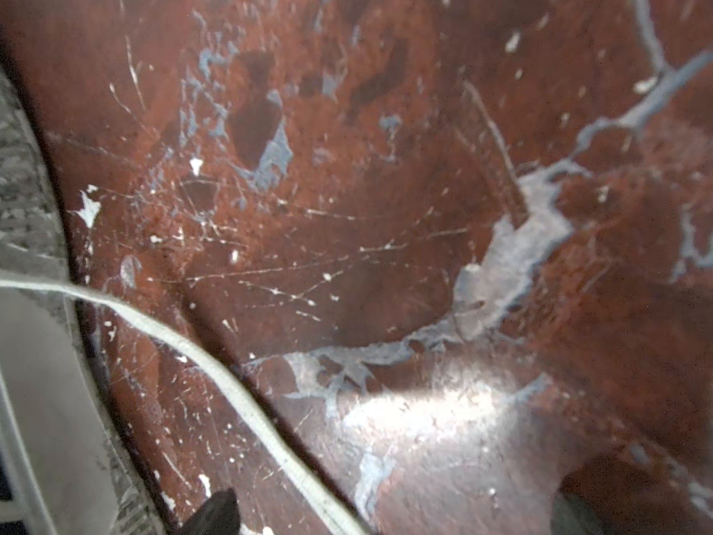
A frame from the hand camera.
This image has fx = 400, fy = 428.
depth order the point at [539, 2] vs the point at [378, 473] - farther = the point at [378, 473]
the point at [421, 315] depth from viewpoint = 9.5 cm
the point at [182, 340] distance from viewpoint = 13.4 cm
